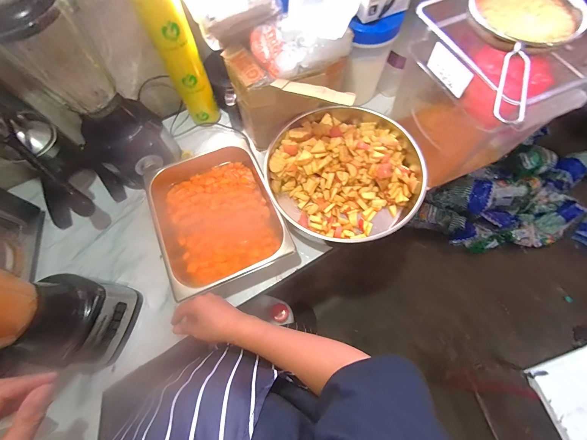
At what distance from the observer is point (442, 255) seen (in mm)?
1294

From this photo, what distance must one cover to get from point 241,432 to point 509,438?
56.74 inches

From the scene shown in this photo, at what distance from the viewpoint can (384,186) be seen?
2.159 ft

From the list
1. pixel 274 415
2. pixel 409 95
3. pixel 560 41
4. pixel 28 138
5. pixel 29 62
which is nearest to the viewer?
pixel 274 415

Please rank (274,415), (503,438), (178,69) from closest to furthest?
(274,415) < (178,69) < (503,438)

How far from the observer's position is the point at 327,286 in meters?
1.252

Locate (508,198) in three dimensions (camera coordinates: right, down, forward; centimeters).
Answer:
(101.1, -10.3, 126.7)

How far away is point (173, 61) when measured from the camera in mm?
751

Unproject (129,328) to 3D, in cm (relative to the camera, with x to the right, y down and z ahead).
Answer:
(-36.5, 24.2, 59.7)

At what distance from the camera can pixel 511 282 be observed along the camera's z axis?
1.217 metres

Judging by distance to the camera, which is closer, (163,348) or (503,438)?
(163,348)

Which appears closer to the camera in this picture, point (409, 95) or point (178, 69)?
point (409, 95)

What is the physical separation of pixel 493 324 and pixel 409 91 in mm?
1105

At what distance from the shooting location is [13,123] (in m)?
0.536

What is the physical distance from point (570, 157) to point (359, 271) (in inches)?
49.61

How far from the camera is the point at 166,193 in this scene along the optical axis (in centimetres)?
67.2

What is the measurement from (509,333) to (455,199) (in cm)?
61.4

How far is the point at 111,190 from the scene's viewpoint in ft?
2.348

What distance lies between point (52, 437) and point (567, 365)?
1.023m

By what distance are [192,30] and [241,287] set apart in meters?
0.697

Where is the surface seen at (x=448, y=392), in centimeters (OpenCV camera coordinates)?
(76.3, 84.9, 132.4)

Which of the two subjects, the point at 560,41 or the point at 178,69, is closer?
the point at 560,41

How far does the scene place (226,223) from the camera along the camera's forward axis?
0.650m
